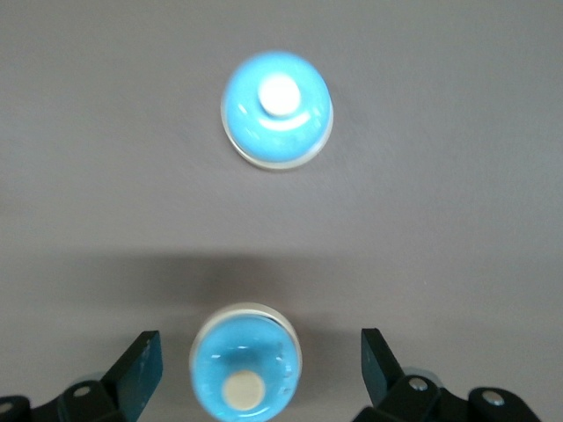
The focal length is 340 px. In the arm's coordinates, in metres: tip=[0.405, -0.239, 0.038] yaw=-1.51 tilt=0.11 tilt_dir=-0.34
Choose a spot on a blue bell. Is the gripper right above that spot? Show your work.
Blue bell: at (247, 370)
Going straight down, the gripper lands at: (261, 320)
Error right in the image ≈ -0.007 m
Error up in the image ≈ -0.020 m
Image right, in the arm's axes = (cos(yaw), sin(yaw)) = (cos(-1.51), sin(-1.51)) = (0.061, -0.998)
Image up, in the arm's axes = (-sin(yaw), cos(yaw)) = (0.998, 0.061)
Move = error right * image right + error up * image up = -0.007 * (0.061, -0.998) + (-0.020) * (0.998, 0.061) = (-0.020, 0.006) m
Target = tip + move = (0.405, -0.239) + (-0.020, 0.006) = (0.385, -0.233) m
Distance to move = sqrt((-0.020)^2 + 0.006^2) = 0.021 m
Lined up (within 0.02 m)? 0.021 >= 0.02, so no
